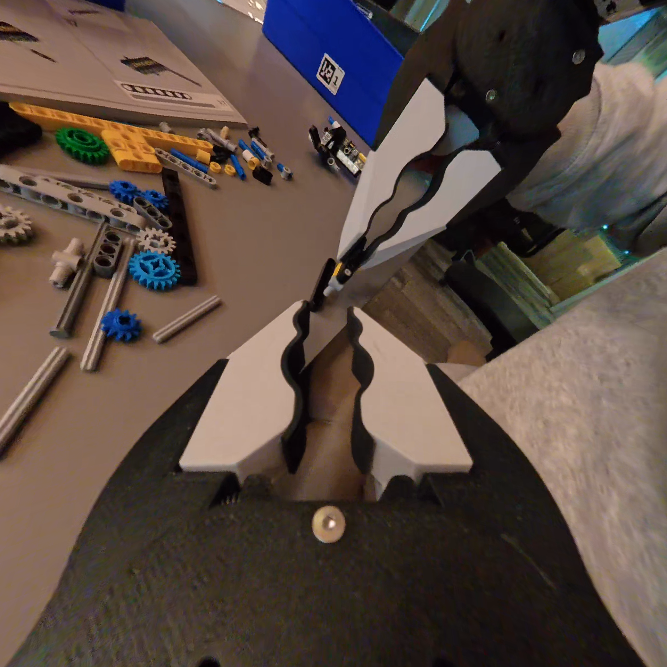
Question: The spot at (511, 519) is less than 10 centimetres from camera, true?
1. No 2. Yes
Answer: 2

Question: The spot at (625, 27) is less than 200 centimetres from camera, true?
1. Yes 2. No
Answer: 2

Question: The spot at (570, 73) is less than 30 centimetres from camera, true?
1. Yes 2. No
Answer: 1

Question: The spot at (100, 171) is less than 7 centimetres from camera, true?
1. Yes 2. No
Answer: 2

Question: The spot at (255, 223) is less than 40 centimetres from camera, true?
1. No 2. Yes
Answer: 2

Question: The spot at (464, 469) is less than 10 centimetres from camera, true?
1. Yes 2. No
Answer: 1

